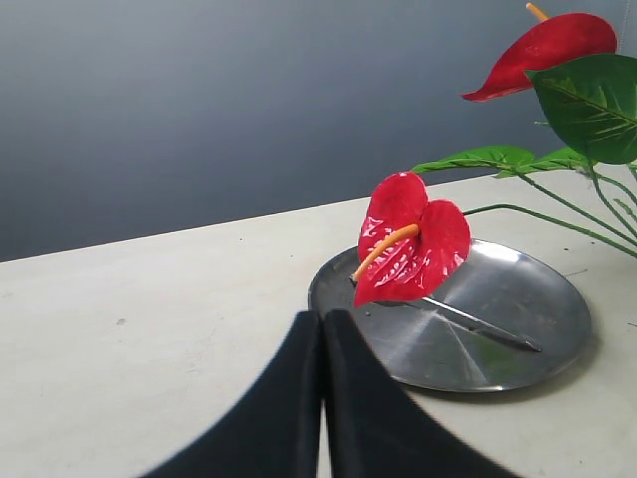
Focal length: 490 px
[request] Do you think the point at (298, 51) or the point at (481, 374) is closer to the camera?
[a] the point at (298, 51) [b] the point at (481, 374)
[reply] [b] the point at (481, 374)
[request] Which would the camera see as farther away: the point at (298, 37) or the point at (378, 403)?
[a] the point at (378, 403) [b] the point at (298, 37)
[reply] [b] the point at (298, 37)
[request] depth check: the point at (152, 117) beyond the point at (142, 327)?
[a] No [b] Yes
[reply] [b] Yes
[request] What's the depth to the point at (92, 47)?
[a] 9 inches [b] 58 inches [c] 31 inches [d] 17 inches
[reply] [c] 31 inches
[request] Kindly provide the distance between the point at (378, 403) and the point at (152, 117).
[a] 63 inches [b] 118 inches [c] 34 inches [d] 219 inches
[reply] [c] 34 inches
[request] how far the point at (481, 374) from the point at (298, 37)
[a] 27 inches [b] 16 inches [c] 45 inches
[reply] [a] 27 inches
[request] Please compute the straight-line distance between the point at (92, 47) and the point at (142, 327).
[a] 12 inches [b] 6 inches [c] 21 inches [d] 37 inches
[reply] [c] 21 inches
